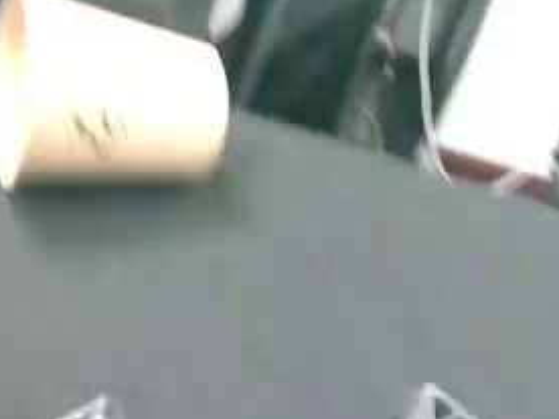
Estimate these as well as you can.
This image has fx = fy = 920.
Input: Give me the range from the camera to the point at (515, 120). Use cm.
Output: 161.5 centimeters
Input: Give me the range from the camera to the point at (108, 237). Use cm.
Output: 37.4 centimeters
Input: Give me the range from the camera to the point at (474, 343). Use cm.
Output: 36.7 centimeters
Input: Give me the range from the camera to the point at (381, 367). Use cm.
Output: 34.2 centimeters
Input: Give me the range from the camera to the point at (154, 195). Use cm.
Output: 40.5 centimeters
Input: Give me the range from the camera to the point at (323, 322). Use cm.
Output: 35.7 centimeters
